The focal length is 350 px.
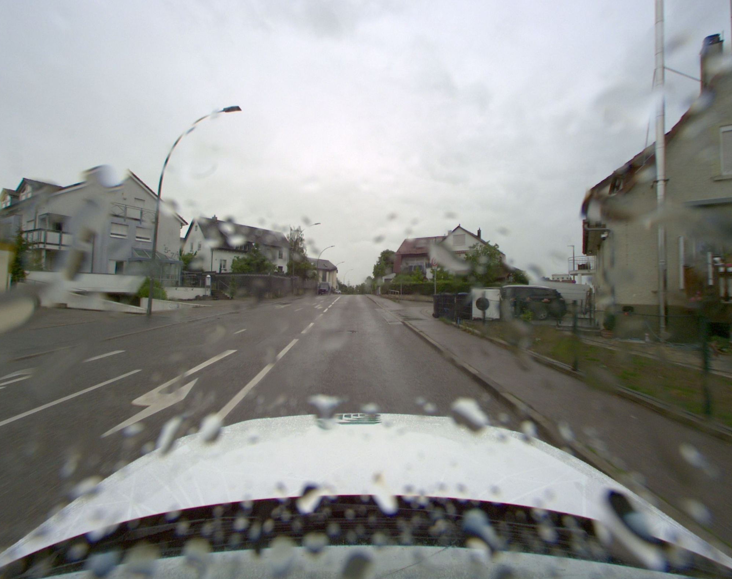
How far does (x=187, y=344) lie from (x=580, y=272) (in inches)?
1061

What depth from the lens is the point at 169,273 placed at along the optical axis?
29140 mm

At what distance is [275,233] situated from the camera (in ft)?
201

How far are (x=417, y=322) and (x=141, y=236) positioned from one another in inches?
1039

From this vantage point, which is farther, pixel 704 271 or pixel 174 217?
pixel 174 217

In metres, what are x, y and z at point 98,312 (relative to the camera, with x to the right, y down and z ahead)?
(-13.33, 1.11, 16.91)

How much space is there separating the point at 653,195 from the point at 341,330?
1019 cm

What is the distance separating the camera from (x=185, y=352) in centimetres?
797

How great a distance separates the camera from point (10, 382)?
5.54 m

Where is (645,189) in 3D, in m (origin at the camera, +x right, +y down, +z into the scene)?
(8.27, -2.93, 10.98)

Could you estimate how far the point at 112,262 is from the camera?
26.6m

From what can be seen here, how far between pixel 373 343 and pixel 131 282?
972 inches

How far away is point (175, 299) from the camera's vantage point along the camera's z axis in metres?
23.9

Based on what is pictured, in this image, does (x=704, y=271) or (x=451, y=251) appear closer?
(x=704, y=271)

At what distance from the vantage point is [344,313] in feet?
62.1

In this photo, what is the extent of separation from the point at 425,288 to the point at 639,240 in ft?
90.6

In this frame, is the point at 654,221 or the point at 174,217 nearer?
the point at 654,221

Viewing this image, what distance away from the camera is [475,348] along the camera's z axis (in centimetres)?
792

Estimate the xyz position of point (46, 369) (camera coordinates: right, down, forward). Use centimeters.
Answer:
(-605, 149, 640)

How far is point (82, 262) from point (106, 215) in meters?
4.02

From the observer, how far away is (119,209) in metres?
26.8

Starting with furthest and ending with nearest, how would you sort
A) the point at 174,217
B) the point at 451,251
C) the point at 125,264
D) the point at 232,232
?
the point at 451,251, the point at 232,232, the point at 174,217, the point at 125,264

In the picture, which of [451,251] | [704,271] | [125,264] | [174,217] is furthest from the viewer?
[451,251]
